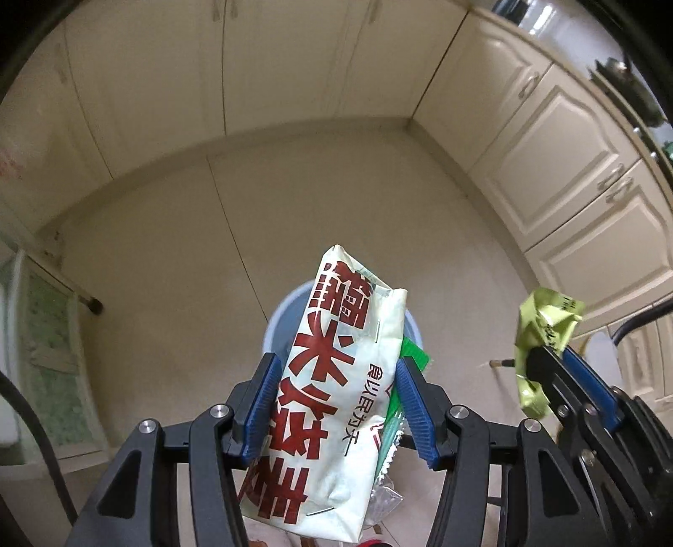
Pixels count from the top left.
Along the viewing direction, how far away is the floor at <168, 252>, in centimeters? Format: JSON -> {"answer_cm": 66.3}
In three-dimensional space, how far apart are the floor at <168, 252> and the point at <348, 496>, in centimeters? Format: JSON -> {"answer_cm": 79.4}
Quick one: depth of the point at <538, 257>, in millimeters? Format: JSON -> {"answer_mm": 840}
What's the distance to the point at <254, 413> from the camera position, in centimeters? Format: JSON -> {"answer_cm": 7.2}
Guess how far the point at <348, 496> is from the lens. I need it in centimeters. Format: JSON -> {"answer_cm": 8.1}
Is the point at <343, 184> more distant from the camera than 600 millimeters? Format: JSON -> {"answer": true}
